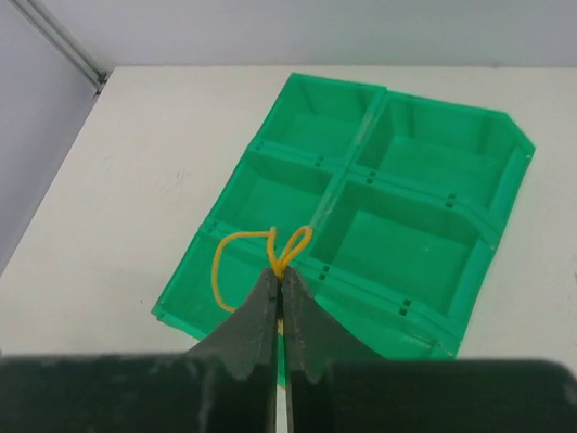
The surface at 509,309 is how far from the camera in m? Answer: 0.445m.
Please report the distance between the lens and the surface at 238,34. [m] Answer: 0.672m.
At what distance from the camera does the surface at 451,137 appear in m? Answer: 0.524m.
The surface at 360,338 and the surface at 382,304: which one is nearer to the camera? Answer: The surface at 382,304.
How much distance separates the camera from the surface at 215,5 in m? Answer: 0.632m.
